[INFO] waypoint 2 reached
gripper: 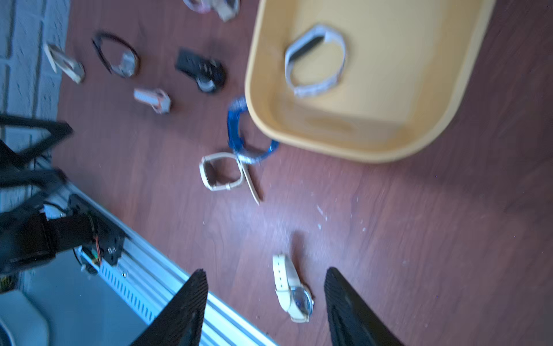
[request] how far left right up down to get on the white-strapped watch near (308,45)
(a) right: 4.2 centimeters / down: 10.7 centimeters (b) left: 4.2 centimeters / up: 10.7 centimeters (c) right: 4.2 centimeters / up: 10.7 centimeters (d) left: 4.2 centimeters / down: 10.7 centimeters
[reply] c
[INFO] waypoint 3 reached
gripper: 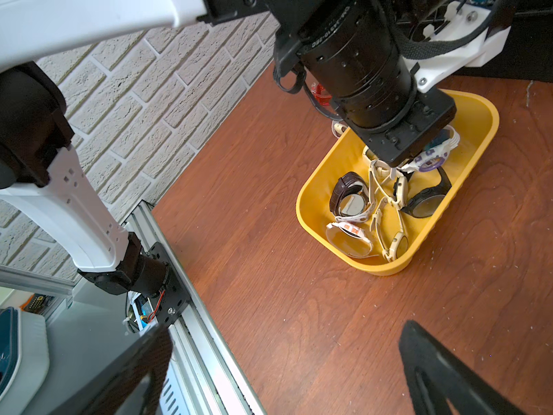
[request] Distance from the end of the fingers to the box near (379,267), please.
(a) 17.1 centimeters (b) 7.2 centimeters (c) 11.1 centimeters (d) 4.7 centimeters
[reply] a
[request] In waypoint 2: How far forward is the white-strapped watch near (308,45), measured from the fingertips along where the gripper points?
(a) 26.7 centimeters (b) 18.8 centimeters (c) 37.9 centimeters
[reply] b
